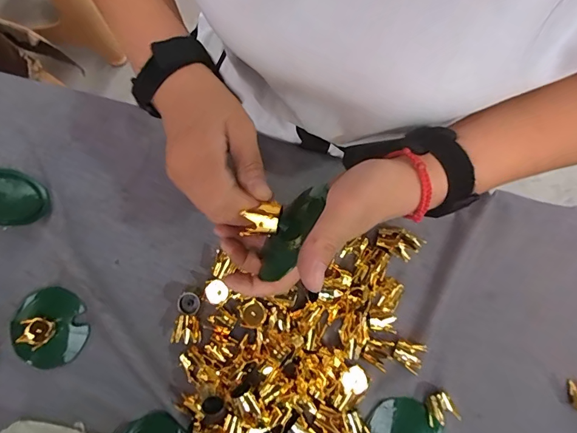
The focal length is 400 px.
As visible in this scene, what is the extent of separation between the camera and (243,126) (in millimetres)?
278

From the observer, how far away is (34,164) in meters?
0.416

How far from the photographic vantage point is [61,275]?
1.333 ft

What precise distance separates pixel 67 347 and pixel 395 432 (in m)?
0.379

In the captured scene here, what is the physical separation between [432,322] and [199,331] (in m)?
0.234

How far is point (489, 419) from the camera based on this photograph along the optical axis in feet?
1.367

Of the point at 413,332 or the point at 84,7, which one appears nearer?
the point at 413,332

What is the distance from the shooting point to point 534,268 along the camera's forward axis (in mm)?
439

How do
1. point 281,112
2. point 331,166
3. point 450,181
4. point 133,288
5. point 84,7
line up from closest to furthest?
1. point 450,181
2. point 281,112
3. point 133,288
4. point 331,166
5. point 84,7

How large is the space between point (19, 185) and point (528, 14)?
1.477 feet

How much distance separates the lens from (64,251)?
0.407 metres

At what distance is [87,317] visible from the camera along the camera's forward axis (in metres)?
0.405

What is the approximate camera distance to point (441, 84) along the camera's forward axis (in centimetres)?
25.0

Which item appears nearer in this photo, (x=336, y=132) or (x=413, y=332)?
(x=336, y=132)

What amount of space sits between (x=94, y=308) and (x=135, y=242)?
7.5 centimetres

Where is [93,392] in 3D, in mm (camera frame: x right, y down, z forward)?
(-195, 175, 401)

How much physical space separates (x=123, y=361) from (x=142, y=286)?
7.7cm

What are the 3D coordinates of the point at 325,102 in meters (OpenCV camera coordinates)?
(0.027, -0.085, 0.298)

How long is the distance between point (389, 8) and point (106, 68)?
1.131m

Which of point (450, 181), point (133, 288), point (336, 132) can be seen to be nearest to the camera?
point (450, 181)

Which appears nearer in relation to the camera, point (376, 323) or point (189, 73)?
point (189, 73)

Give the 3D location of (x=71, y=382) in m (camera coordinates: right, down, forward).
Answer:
(-0.217, 0.166, 0.398)

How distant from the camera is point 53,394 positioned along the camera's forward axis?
39.4cm
